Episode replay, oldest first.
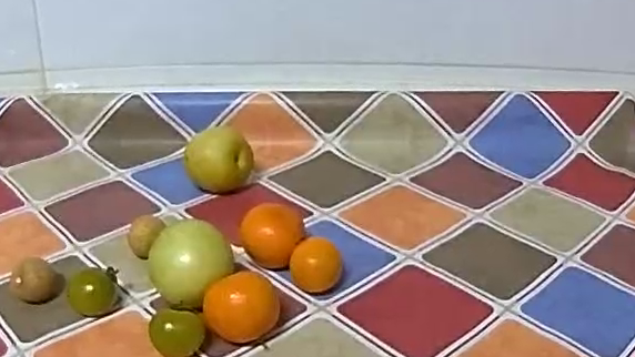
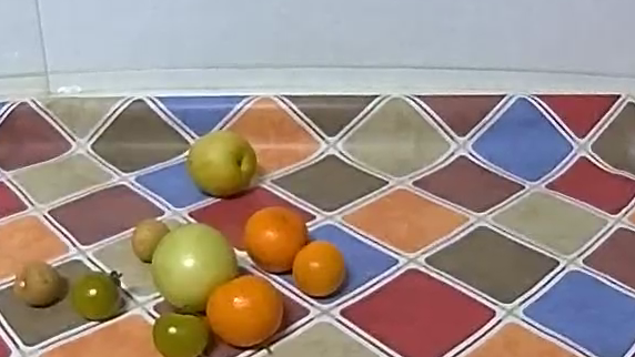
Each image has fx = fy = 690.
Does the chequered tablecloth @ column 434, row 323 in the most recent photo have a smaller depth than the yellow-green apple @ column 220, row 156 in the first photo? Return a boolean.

true

